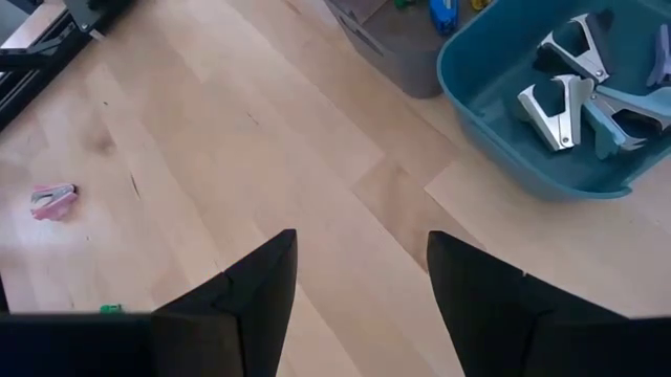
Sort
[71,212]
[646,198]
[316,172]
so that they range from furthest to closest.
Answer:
[71,212], [316,172], [646,198]

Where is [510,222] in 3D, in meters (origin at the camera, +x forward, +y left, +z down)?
(0.267, -0.139, 0.028)

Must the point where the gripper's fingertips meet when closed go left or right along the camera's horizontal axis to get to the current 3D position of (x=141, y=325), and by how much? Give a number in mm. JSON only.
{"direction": "left", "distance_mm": 30}

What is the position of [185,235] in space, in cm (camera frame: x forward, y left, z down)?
(37.0, 16.1, 5.2)

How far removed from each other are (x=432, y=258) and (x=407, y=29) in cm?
30.3

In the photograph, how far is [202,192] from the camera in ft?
1.24

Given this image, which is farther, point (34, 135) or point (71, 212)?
point (34, 135)

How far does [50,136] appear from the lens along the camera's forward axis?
50.1 cm

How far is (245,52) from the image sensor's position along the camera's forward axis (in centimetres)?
41.3

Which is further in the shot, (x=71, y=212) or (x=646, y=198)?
(x=71, y=212)

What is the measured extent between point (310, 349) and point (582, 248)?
0.23 meters

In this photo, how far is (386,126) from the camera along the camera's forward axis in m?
0.33

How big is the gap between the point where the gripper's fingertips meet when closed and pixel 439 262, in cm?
2.3

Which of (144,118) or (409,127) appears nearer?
(409,127)

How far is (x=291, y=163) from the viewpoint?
1.144ft

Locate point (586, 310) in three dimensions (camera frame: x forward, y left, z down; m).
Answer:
(0.061, -0.046, 0.022)

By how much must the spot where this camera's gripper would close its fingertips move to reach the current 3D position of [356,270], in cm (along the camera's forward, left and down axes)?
(18.8, -1.0, 5.4)

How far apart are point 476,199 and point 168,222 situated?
321 millimetres

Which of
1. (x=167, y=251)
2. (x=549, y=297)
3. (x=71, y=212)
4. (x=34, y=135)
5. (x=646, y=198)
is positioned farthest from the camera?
(x=34, y=135)

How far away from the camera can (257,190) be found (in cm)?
35.4

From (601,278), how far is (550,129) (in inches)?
4.42

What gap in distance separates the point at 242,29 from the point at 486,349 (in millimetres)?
447

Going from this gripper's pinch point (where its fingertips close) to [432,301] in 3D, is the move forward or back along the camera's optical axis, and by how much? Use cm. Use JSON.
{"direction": "forward", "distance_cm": 16.1}

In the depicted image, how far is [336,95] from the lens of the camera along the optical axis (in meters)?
0.35

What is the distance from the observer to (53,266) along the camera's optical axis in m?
0.42

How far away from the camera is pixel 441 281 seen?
95 millimetres

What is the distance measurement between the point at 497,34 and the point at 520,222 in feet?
0.48
